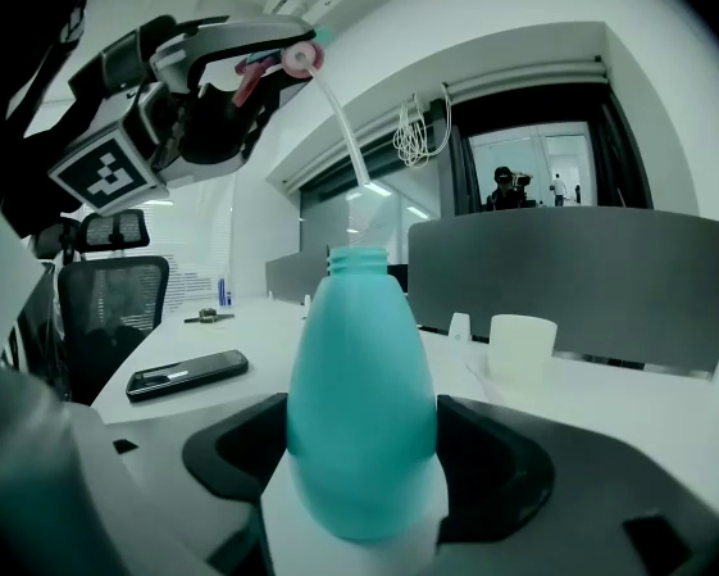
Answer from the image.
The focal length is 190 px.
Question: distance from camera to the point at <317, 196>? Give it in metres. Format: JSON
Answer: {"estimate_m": 1.771}

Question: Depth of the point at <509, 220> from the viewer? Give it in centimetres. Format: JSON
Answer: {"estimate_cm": 28.2}

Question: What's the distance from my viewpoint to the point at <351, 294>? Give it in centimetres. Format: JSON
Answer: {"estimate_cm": 7.1}

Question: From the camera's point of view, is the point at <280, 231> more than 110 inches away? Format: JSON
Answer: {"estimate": false}

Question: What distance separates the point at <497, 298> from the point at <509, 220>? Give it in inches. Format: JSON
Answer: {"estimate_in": 5.5}

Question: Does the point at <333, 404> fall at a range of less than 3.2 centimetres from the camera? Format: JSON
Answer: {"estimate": false}

